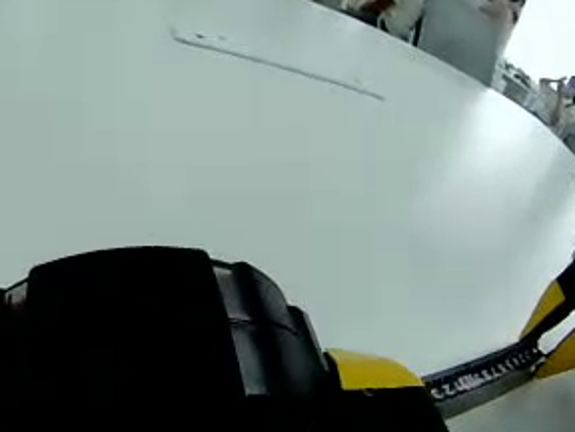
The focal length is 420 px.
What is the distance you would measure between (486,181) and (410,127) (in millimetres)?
107

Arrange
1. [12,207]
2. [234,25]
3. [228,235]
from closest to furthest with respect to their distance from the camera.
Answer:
[12,207] → [228,235] → [234,25]

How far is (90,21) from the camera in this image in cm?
33.4

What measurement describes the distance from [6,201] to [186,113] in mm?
147

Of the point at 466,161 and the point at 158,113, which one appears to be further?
the point at 466,161

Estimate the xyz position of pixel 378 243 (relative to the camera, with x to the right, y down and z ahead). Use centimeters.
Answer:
(5.8, 1.8, 26.3)

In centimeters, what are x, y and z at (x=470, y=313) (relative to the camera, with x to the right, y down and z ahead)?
(12.2, 6.4, 25.3)

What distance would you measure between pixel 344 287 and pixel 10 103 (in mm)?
220

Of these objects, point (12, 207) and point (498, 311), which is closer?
point (12, 207)

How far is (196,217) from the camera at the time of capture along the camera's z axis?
210 millimetres

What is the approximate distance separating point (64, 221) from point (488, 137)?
0.596 meters

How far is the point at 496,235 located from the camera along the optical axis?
0.352 m

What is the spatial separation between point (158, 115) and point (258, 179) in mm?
79

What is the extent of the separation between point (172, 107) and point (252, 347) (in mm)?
234

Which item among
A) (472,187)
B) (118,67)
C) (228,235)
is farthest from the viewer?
(472,187)

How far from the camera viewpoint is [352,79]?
0.490 m

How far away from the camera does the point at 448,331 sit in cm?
23.2

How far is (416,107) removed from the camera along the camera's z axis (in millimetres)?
521

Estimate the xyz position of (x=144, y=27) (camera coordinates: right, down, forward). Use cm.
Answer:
(-13.4, -18.5, 36.5)

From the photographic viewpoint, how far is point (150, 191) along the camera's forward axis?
0.208 m

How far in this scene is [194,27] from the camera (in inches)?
16.34

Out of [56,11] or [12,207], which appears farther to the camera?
[56,11]

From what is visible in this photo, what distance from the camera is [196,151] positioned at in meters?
0.250
